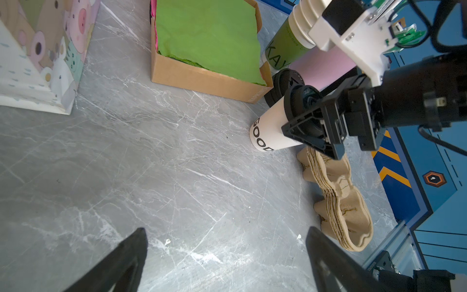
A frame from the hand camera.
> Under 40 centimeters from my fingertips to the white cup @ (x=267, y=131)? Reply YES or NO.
YES.
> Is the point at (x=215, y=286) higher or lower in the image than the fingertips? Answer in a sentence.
In the image, the point at (x=215, y=286) appears lower than the fingertips.
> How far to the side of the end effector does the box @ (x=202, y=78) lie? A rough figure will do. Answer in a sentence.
For the fingers to line up with the box @ (x=202, y=78), the hand should shift 4 centimeters to the left.
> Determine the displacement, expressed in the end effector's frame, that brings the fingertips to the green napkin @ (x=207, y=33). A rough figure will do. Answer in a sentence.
The hand-frame displacement from the fingertips to the green napkin @ (x=207, y=33) is 4 centimeters to the left, 12 centimeters up and 26 centimeters forward.
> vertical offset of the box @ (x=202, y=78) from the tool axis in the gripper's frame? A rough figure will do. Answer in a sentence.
Viewed through the wrist-mounted camera, the box @ (x=202, y=78) is displaced vertically from the gripper's boresight by 6 centimeters up.
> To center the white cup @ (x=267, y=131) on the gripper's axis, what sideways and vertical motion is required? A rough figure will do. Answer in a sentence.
In the gripper's frame, pointing the fingers straight at the white cup @ (x=267, y=131) calls for a shift of 7 centimeters to the right and 2 centimeters down.
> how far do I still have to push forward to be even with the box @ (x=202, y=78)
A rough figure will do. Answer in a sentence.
Moving straight along its axis, the tool tip reaches the level of the box @ (x=202, y=78) after 21 centimeters.
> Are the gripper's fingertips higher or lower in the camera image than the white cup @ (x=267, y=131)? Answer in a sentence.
The gripper's fingertips are lower in the camera image.
